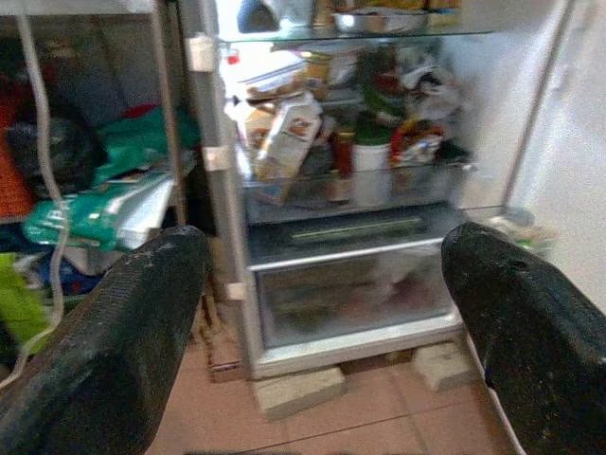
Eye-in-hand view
* **depth order pixel (145, 340) vs pixel (345, 109) - farther:** pixel (345, 109)
* **measured distance pixel (195, 32) to pixel (145, 340):** 50.2 centimetres
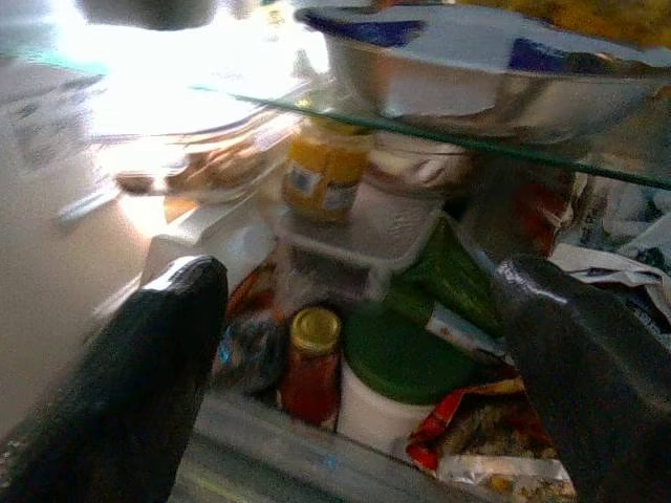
* **depth order pixel (277, 443) vs the green-lidded jar at (393, 367) - farther:** pixel (277, 443)
* **measured distance the red bottle at (309, 362) to the green-lidded jar at (393, 367):** 6.2 centimetres
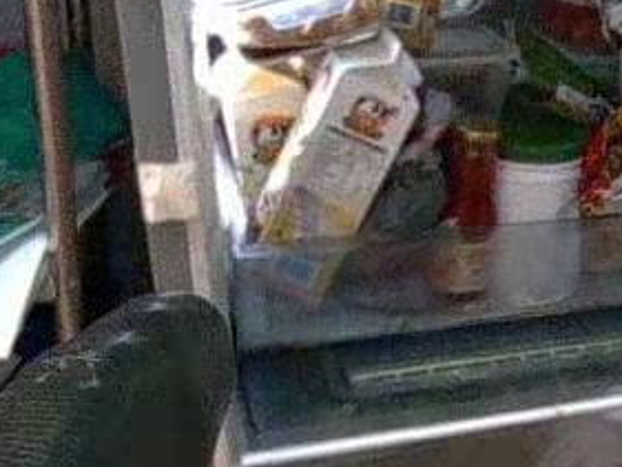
* **measured distance the white tub at (538, 206) to the tilted carton at (328, 153):** 19.3 centimetres
